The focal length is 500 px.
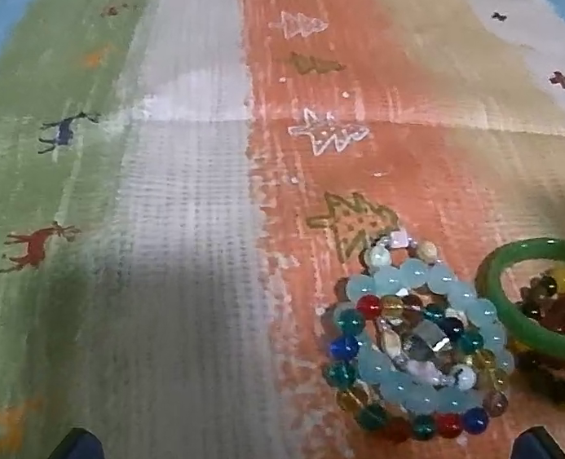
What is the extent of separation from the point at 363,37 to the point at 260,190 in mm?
176

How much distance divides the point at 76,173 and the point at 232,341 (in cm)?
12.2

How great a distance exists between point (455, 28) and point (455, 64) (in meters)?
0.067

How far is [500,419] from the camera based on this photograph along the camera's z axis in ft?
0.540

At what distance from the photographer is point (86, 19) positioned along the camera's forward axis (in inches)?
13.62

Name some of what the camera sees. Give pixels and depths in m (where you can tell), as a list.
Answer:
- striped cloth (177, 246): 0.207 m
- pale blue bead bracelet (412, 343)
- green bangle (563, 300)

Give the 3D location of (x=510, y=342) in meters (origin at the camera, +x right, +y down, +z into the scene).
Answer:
(0.093, 0.044, 0.185)

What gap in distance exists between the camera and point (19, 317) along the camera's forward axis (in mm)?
180

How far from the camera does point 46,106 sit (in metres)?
0.271

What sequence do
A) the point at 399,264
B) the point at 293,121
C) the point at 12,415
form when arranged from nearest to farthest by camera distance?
the point at 12,415 < the point at 399,264 < the point at 293,121

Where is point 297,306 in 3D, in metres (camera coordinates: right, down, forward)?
(0.006, 0.029, 0.192)

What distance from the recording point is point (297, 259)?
0.206 metres

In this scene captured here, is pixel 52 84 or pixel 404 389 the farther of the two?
pixel 52 84

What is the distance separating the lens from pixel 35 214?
21.6 cm

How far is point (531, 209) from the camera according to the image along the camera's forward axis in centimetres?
23.7

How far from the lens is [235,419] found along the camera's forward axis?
0.160 meters

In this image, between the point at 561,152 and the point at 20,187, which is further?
the point at 561,152

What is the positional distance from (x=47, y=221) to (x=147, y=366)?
90mm
